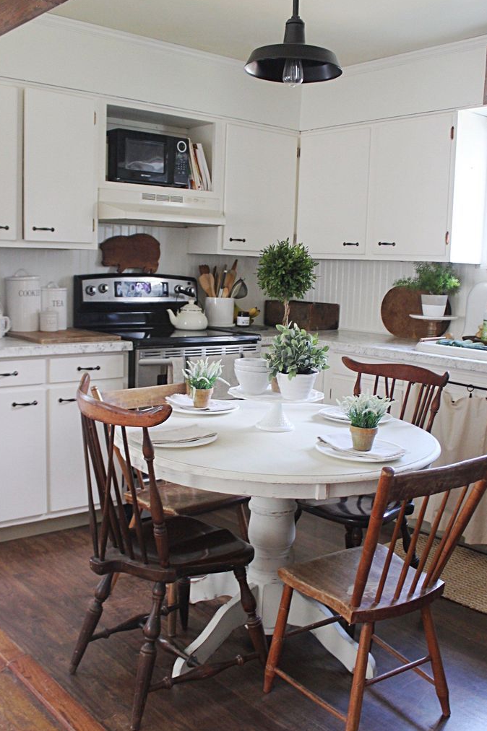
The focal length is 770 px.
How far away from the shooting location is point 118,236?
14.4 feet

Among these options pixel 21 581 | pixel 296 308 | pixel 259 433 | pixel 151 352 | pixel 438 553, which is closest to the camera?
pixel 438 553

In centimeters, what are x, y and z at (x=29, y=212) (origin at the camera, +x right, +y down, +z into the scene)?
(-104, -74, 375)

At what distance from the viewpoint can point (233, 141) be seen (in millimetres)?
4496

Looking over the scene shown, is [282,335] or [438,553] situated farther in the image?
[282,335]

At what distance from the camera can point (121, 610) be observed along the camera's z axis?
294 cm

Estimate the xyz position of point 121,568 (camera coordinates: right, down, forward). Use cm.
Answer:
(-36, 60, 229)

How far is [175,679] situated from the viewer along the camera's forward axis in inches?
91.1

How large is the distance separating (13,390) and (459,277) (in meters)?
2.51

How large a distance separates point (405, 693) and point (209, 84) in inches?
131

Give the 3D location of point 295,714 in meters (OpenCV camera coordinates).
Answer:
(0.16, 1.06, 2.33)

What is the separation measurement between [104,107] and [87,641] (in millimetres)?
2669

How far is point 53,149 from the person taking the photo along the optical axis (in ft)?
12.5

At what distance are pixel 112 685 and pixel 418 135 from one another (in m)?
3.16

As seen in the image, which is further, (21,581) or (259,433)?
(21,581)

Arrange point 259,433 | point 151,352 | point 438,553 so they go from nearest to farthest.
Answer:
point 438,553 < point 259,433 < point 151,352

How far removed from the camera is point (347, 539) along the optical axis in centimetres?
290

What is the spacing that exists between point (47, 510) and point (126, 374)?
0.76 meters

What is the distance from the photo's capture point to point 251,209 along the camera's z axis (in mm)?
4641

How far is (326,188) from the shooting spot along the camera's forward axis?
185 inches

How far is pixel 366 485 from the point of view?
7.31 feet

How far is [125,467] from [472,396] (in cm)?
173

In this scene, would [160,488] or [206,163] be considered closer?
[160,488]
